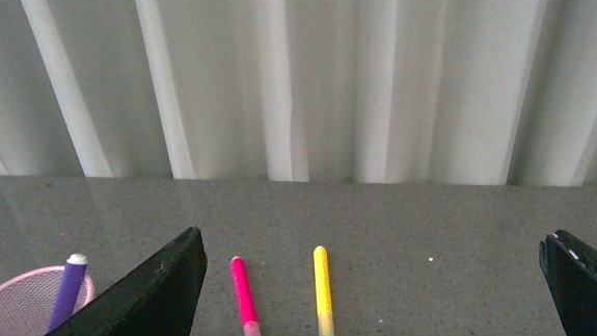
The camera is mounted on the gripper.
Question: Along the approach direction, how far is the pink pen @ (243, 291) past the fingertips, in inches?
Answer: 9.0in

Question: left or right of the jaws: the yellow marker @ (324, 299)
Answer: left

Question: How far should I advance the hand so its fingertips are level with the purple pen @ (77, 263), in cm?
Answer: 15.9cm

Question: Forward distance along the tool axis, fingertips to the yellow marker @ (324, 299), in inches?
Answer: 8.7in

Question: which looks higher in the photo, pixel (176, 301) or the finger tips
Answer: the finger tips

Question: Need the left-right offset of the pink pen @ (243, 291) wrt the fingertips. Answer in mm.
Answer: left: 104mm

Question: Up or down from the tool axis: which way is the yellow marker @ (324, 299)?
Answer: down

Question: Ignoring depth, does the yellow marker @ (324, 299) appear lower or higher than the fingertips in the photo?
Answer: lower

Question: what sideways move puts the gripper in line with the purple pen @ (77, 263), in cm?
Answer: left: 21.1cm

